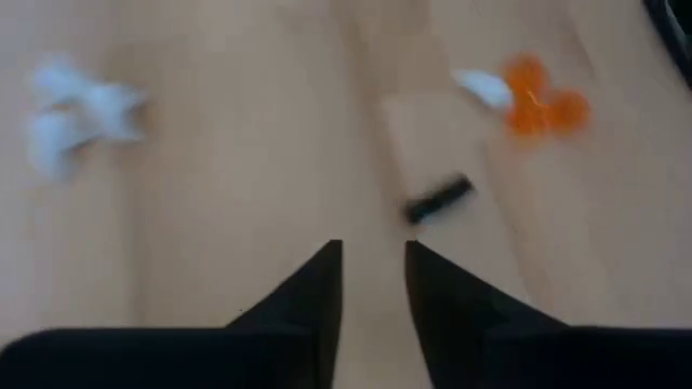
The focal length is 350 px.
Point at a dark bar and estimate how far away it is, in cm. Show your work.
Location: (437, 200)
Endpoints: (404, 216), (471, 180)
Apparent span = √((471 − 404)² + (216 − 180)²) = 76 px
Real span ≈ 4.2 cm
Distance = focal length × real span ÷ apparent span = 350 × 4.2 ÷ 76 = 19.3 cm
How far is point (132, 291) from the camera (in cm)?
16.0
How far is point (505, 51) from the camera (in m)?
0.215
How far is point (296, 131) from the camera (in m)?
0.188
